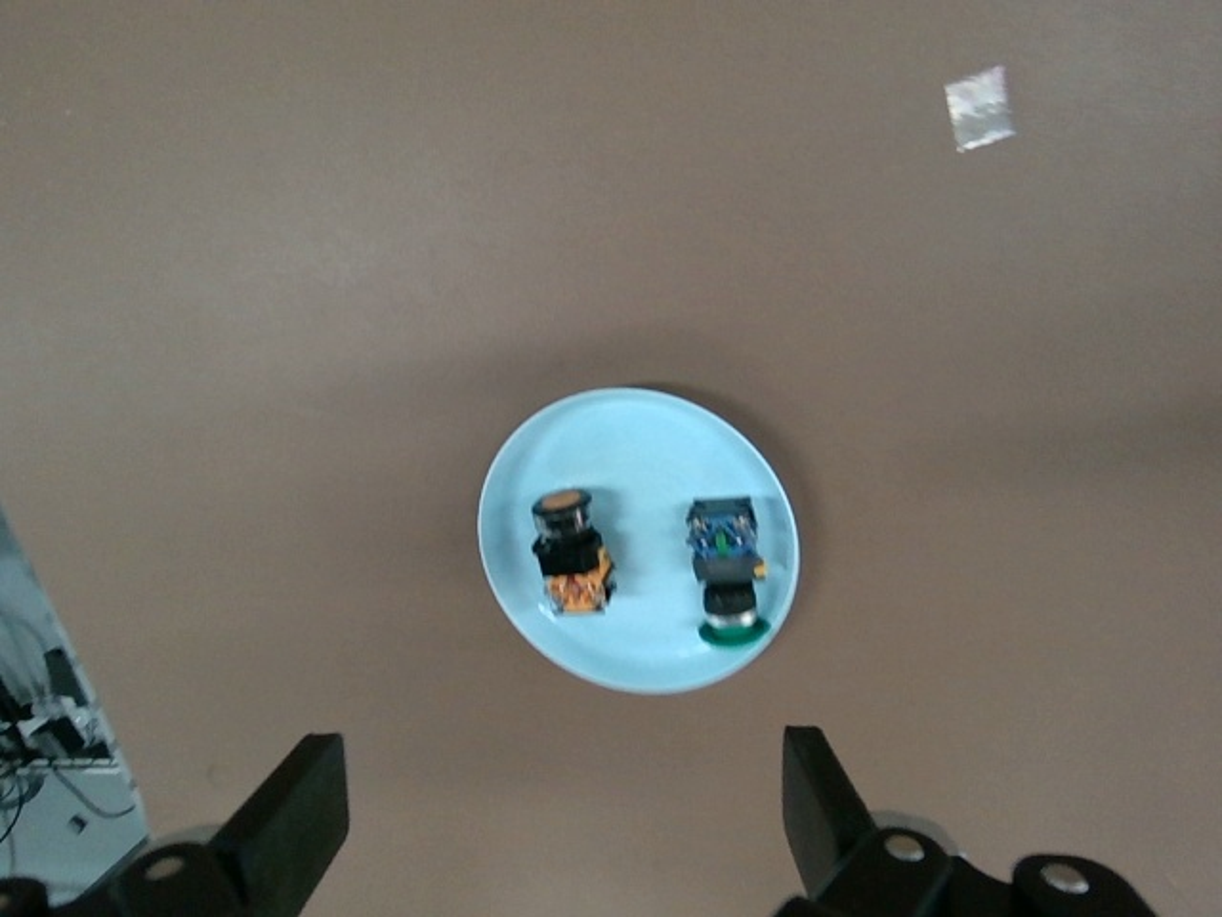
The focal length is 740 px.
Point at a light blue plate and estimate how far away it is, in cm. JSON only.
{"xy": [646, 449], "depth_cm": 41.6}
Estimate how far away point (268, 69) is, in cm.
40.6
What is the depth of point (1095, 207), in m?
0.331
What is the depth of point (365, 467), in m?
0.468
